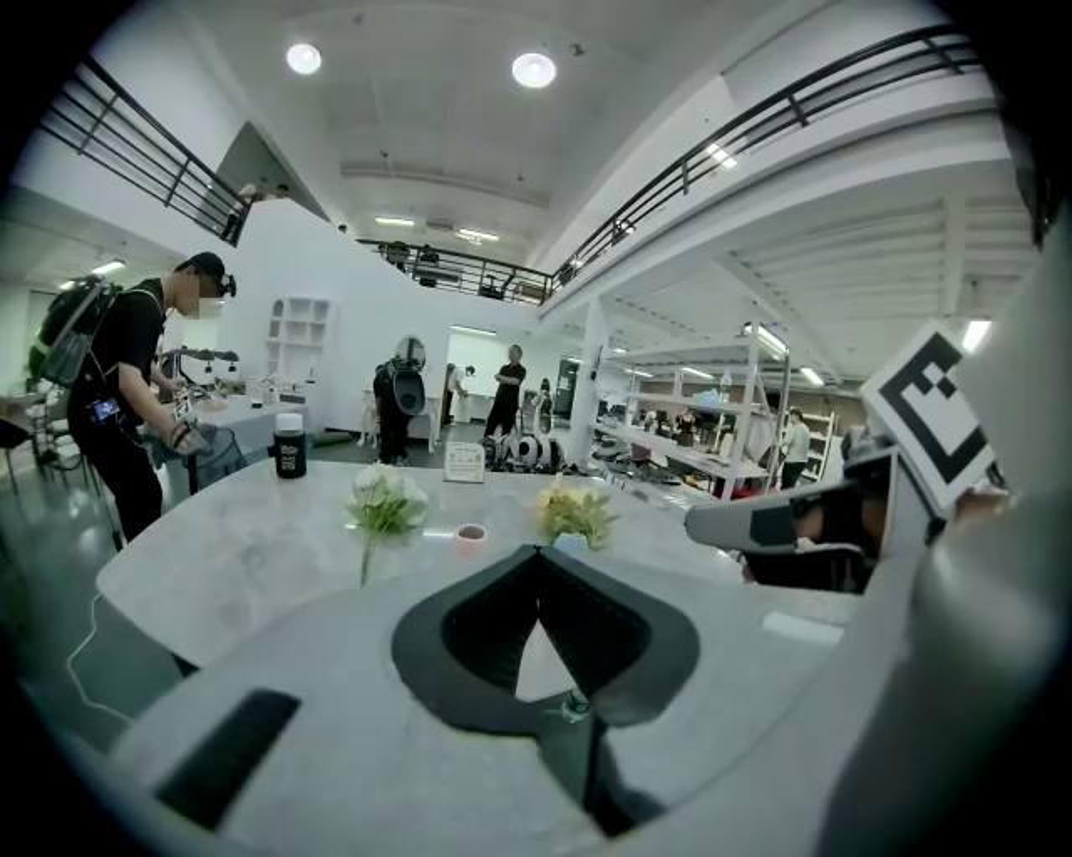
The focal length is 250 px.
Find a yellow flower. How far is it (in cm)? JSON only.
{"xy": [573, 509], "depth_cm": 50.9}
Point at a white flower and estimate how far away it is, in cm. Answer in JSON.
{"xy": [387, 497], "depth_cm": 40.1}
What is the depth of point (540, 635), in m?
0.267
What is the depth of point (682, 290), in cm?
271.0
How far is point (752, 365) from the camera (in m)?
1.252
